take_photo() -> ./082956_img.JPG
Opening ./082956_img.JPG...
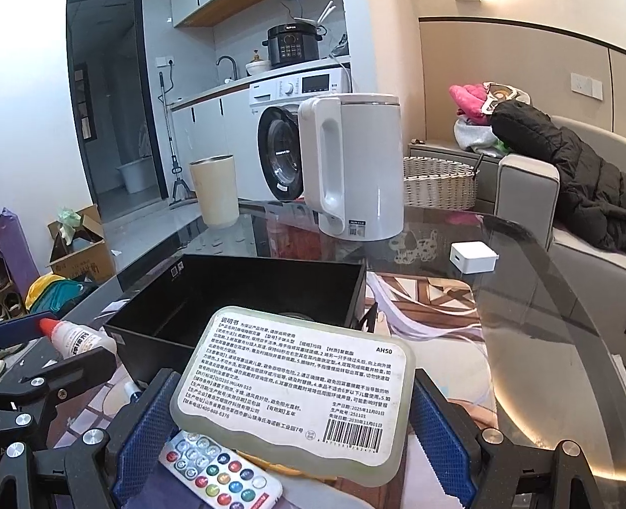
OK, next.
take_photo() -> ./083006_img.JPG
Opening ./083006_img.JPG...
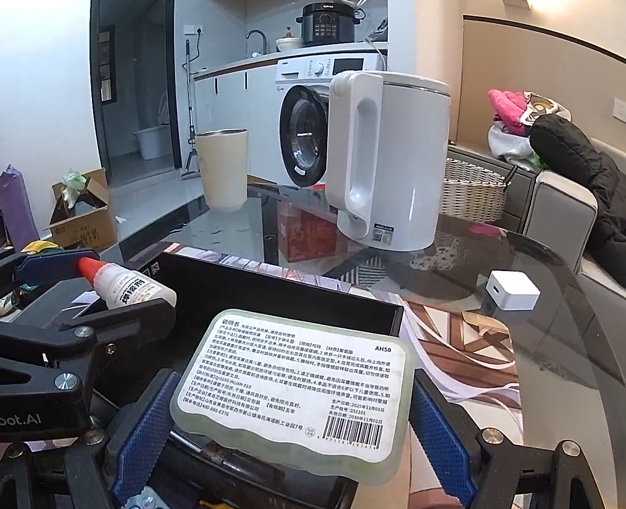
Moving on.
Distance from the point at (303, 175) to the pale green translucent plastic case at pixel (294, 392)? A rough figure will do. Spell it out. One thousand three hundred sixty-one millimetres.
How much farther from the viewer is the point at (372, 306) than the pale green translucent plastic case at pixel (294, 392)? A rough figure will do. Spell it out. Seventy-eight millimetres.
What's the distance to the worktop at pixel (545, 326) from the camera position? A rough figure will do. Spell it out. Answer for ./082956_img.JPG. Two hundred sixty-one millimetres.
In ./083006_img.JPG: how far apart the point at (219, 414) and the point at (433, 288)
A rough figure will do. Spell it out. Two hundred seventy-nine millimetres.
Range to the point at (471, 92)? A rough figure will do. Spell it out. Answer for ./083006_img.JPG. One thousand two hundred forty-eight millimetres.
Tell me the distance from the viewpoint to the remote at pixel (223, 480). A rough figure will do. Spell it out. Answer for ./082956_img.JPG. One hundred forty-four millimetres.
